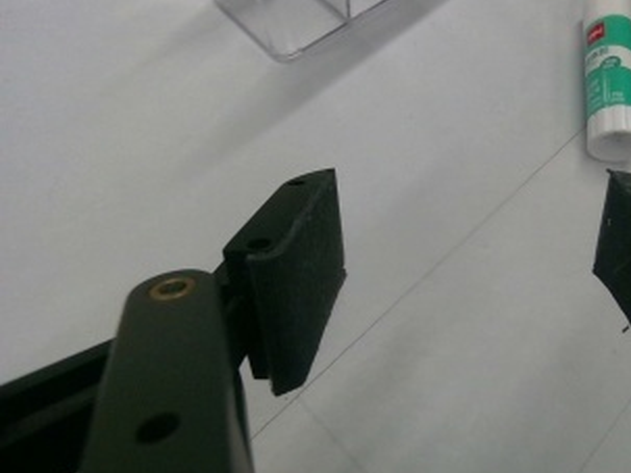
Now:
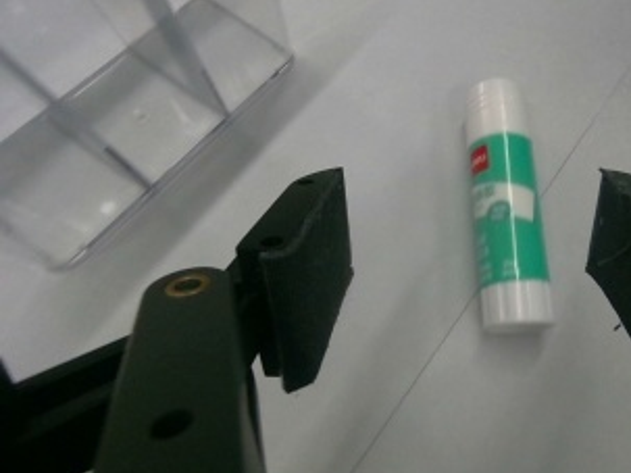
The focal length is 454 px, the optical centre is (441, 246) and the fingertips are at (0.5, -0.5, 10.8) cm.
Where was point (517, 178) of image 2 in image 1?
[626, 44]
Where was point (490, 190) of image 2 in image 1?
[604, 51]
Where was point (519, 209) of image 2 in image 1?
[626, 62]
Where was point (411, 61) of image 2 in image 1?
out of view
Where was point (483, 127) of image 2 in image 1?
[599, 11]
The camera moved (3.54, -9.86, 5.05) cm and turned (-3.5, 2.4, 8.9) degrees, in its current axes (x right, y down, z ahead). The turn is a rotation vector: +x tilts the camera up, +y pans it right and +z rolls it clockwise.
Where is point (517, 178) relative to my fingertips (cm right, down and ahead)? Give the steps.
In image 1: (626, 44)
Lens distortion: small
With the camera's turn undone = (626, 44) rotated by (3.5, -2.4, -8.9) degrees = (574, -12)
Shift in y = -12 - 178 = -190 px
Pixels from centre = -12 - 246 = -258 px
Depth = (focal length * move down - pixels from centre * move ahead) / shift = (454 * (-9.86) - (-258) * 5.05) / (-190) = (-4476.44 - (-1302.9)) / (-190) = -3173.54 / (-190) = 16.7 cm
Right of the camera = (x - centre x) * depth / focal length = (517 - 441) * 16.7 / 454 = 2.8 cm
Down from the camera = (y - centre y) * depth / focal length = (178 - 246) * 16.7 / 454 = -2.5 cm
From the fingertips = (right, down, depth) - fingertips = (2.8, -2.5, 16.7) - (0.5, -0.5, 10.8) = (2.3, -2.0, 5.9) cm
If I closed now, would that point be between the fingertips? no
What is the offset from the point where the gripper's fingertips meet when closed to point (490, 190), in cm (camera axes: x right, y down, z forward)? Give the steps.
In image 1: (604, 51)
Lens distortion: small
With the camera's turn undone = (604, 51) rotated by (3.5, -2.4, -8.9) degrees = (553, -2)
Shift in y = -2 - 190 = -192 px
Pixels from centre = -2 - 246 = -248 px
Depth = (focal length * move down - pixels from centre * move ahead) / shift = (454 * (-9.86) - (-248) * 5.05) / (-192) = (-4476.44 - (-1252.4)) / (-192) = -3224.04 / (-192) = 16.8 cm
Right of the camera = (x - centre x) * depth / focal length = (490 - 441) * 16.8 / 454 = 1.8 cm
Down from the camera = (y - centre y) * depth / focal length = (190 - 246) * 16.8 / 454 = -2.1 cm
From the fingertips = (right, down, depth) - fingertips = (1.8, -2.1, 16.8) - (0.5, -0.5, 10.8) = (1.3, -1.6, 6.0) cm
If I closed now, would that point be between the fingertips? no
